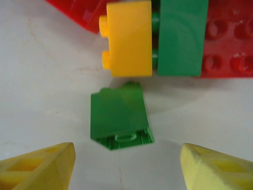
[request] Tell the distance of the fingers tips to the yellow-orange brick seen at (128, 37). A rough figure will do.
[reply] 6 cm from the fingertips.
